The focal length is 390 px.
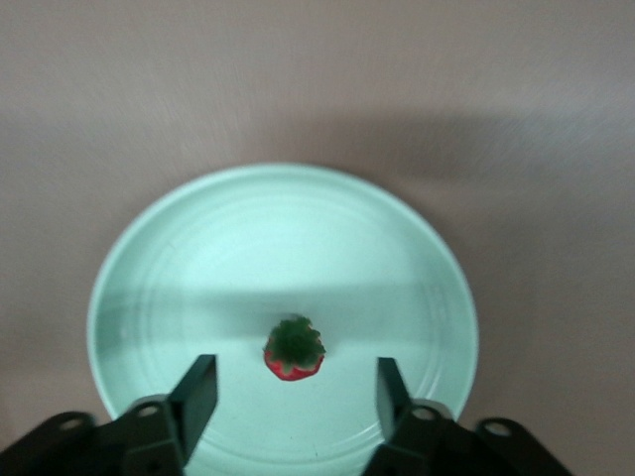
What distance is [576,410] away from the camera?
237mm

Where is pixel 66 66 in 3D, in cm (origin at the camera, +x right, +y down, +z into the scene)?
(-12.3, -8.5, 18.5)

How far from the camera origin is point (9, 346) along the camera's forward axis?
0.741 ft

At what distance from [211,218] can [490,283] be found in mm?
156

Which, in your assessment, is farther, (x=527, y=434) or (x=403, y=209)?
(x=403, y=209)

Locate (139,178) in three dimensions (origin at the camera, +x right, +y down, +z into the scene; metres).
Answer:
(-0.095, -0.034, 0.199)

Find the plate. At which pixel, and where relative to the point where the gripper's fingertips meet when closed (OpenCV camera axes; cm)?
(180, 258), offset (-6.4, -5.4, 4.0)

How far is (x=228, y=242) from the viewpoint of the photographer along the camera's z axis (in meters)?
0.20

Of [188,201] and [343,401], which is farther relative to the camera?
[343,401]

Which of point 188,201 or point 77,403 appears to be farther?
point 77,403

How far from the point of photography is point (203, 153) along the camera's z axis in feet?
0.64

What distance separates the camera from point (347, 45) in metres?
0.18

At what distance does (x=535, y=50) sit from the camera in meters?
0.18

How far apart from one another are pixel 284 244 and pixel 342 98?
80 mm

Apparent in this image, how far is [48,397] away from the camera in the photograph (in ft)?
0.77

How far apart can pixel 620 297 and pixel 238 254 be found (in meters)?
0.22

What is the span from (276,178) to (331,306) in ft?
0.26

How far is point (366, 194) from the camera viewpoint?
179mm
